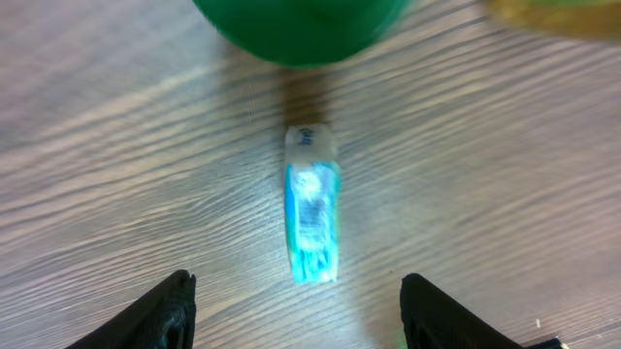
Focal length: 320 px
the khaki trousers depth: No khaki trousers in view
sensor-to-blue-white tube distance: 14.8 centimetres
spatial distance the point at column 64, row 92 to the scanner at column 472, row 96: Scanner not found
